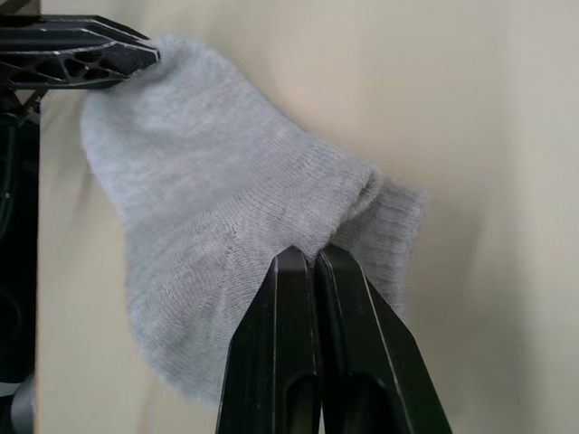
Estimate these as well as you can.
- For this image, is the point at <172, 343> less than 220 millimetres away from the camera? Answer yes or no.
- Yes
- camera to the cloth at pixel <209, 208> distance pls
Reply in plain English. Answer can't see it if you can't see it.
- I'd estimate 121 millimetres.
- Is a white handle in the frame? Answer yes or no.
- No
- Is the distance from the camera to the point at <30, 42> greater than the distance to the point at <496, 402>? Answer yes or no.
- Yes
